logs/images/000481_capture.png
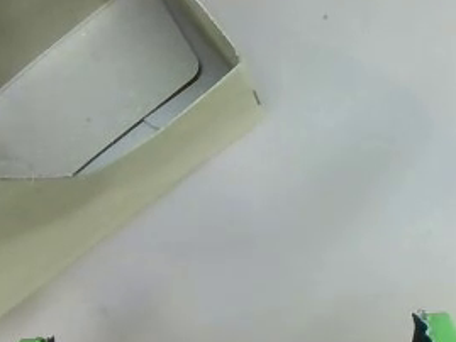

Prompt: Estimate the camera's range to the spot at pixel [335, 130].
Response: The distance from the camera to the spot at pixel [335, 130] is 24.0 cm.

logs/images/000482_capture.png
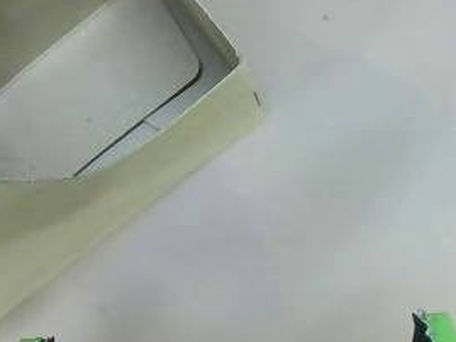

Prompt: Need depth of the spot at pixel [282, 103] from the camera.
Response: Looking through the camera, the spot at pixel [282, 103] is about 24.4 cm away.

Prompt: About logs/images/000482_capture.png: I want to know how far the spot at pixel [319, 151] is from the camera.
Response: The camera sees the spot at pixel [319, 151] at a depth of 24.0 cm.

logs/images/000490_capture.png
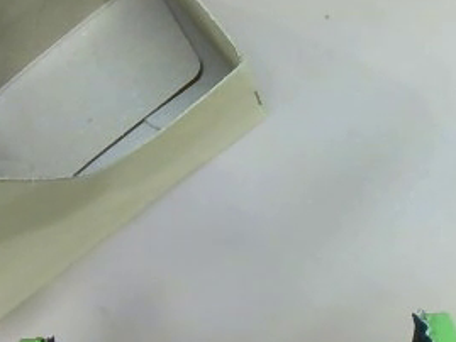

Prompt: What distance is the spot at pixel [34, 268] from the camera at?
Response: The z-distance from the camera to the spot at pixel [34, 268] is 21.6 cm.

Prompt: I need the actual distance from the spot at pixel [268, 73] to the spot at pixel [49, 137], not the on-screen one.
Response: As the crow flies, the spot at pixel [268, 73] to the spot at pixel [49, 137] is 9.6 cm.

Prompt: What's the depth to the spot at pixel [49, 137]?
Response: Looking through the camera, the spot at pixel [49, 137] is about 25.6 cm away.

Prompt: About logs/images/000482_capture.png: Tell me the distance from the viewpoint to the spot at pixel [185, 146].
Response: The estimated depth of the spot at pixel [185, 146] from the camera is 20.7 cm.

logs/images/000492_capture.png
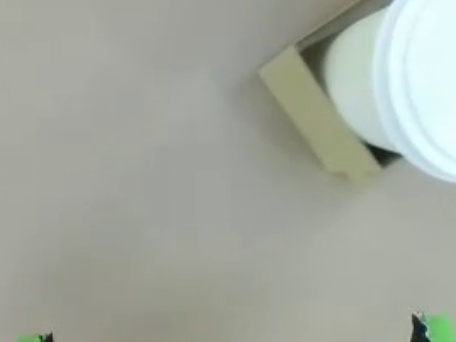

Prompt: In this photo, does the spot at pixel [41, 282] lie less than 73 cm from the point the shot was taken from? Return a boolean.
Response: True

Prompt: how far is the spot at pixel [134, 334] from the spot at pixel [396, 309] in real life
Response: The estimated distance from the spot at pixel [134, 334] to the spot at pixel [396, 309] is 18.0 cm.

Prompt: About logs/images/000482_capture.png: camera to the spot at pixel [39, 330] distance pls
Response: The distance from the camera to the spot at pixel [39, 330] is 24.8 cm.

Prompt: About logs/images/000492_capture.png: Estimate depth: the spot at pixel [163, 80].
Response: The range from the camera to the spot at pixel [163, 80] is 39.0 cm.

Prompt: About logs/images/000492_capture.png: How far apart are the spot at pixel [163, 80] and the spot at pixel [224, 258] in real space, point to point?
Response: A straight line from the spot at pixel [163, 80] to the spot at pixel [224, 258] would be 12.1 cm long.

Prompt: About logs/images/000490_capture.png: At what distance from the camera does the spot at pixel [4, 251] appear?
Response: The image puts the spot at pixel [4, 251] at a depth of 17.6 cm.

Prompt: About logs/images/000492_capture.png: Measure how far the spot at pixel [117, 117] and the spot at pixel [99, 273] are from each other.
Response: The vector from the spot at pixel [117, 117] to the spot at pixel [99, 273] has a length of 10.0 cm.

